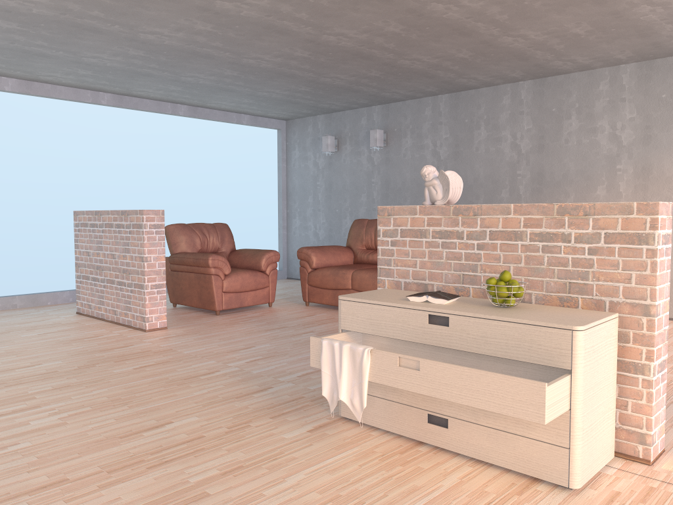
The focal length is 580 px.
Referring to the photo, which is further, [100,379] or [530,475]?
[100,379]

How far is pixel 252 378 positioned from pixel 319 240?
5.18m

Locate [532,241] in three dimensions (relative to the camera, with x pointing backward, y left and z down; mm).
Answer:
(-2633, -886, -49)

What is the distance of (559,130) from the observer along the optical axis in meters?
6.18

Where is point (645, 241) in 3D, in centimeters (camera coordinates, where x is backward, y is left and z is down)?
(-232, -123, -4)

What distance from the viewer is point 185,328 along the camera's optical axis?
5208 mm

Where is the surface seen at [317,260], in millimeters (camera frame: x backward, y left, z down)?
(-6340, 211, 82)

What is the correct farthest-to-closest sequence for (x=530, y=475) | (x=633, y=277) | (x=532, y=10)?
(x=532, y=10), (x=633, y=277), (x=530, y=475)

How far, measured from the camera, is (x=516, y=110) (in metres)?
6.49

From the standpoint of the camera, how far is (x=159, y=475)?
2269mm

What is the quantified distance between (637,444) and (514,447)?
0.55m

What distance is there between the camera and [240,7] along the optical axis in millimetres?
4113

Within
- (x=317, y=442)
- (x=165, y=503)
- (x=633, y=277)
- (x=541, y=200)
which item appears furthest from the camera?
(x=541, y=200)

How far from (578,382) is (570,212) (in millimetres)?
785

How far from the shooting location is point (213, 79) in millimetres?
6310

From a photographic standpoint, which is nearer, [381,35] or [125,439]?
[125,439]

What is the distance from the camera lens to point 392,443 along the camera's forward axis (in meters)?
2.58

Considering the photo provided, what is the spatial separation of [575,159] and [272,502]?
5.20 m

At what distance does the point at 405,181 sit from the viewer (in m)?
7.57

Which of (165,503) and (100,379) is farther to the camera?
(100,379)

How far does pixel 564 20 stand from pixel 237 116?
5.09 meters

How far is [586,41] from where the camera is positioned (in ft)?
16.2

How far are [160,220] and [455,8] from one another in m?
2.95
